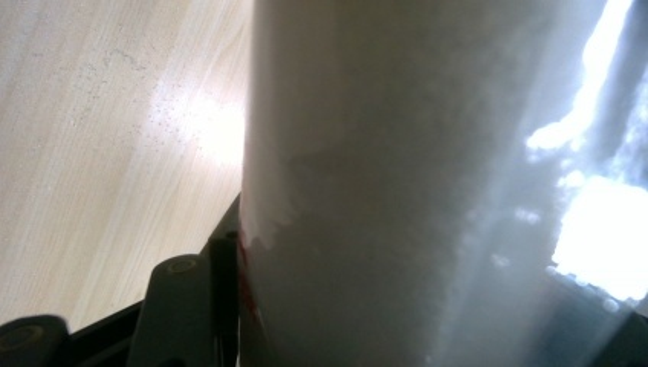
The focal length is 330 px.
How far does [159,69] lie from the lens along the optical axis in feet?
0.663

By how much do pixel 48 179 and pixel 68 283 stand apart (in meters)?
0.070

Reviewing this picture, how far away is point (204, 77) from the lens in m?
0.251

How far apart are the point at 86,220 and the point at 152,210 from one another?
0.058 m

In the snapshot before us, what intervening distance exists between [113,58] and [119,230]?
0.109 meters

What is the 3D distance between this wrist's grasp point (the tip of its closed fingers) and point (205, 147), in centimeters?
21.4

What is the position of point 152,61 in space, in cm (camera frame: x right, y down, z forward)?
(-10.0, -7.2, 19.4)

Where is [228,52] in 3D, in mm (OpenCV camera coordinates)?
(-78, -109, 274)

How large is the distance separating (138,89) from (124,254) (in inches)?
4.51

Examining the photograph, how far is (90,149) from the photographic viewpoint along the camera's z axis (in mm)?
172

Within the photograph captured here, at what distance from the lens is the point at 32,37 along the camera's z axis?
129 mm

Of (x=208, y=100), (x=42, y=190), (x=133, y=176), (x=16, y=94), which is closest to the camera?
(x=16, y=94)

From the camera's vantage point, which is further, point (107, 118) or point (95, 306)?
point (95, 306)

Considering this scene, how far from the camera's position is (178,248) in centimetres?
30.1

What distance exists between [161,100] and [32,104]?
8.0 cm

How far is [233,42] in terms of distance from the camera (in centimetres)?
27.5

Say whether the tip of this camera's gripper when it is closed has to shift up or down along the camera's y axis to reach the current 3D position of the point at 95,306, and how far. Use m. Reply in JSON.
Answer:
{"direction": "down", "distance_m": 0.073}

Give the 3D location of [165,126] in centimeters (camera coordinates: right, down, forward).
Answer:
(-10.7, -4.0, 22.6)

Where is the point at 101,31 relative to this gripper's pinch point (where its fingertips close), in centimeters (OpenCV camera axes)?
(-11.4, -8.1, 4.3)

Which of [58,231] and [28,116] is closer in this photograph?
[28,116]

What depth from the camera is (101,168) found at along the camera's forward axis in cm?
18.4

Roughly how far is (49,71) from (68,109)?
0.062 ft

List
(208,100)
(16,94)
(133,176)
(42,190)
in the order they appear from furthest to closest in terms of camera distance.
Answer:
1. (208,100)
2. (133,176)
3. (42,190)
4. (16,94)

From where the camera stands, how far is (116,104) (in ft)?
0.588

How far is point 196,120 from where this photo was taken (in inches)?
10.28

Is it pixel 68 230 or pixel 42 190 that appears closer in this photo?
pixel 42 190
